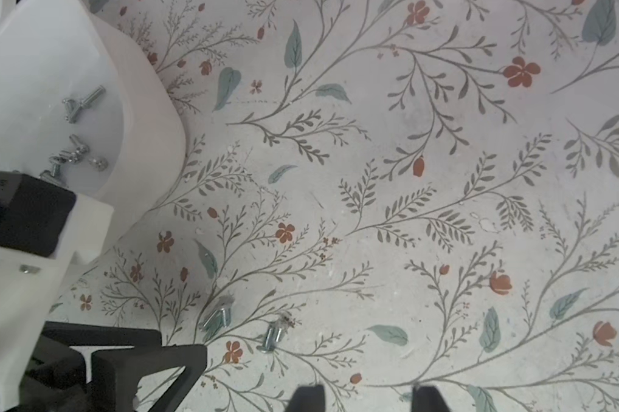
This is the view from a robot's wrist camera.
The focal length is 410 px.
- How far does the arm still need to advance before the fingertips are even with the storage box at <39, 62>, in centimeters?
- 26.9 cm
